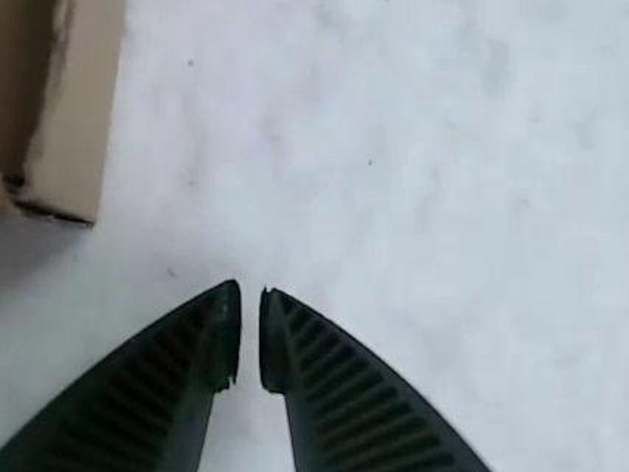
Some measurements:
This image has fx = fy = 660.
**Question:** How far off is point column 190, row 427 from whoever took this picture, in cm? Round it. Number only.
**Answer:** 11

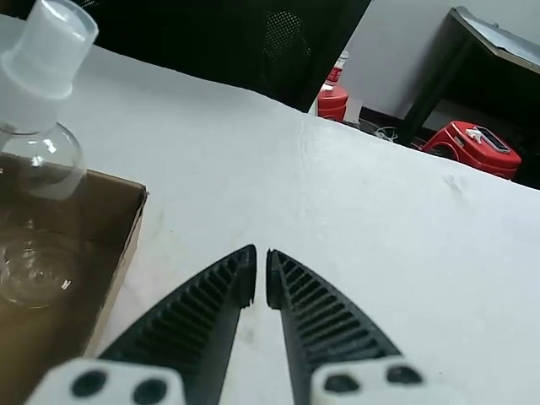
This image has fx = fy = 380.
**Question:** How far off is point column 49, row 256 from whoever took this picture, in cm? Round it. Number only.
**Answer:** 21

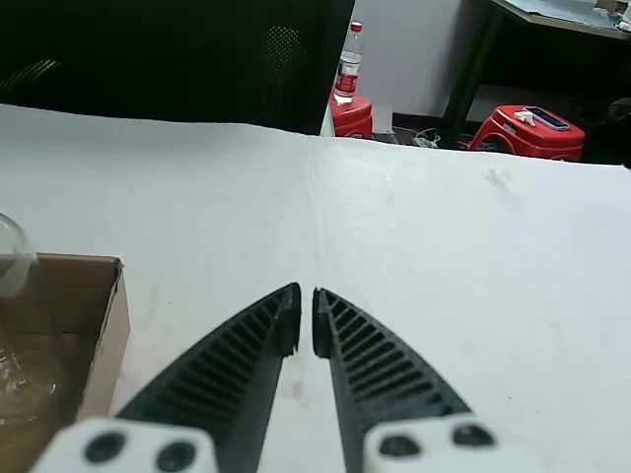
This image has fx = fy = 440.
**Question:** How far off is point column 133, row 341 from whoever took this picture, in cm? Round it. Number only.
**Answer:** 24

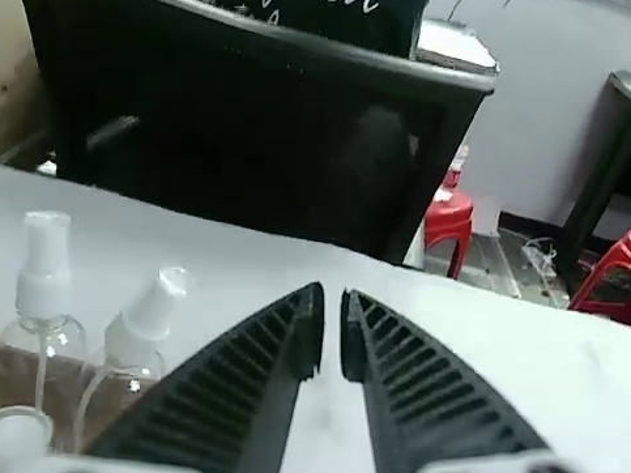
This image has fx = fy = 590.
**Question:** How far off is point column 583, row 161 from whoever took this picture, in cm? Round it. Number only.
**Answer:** 215

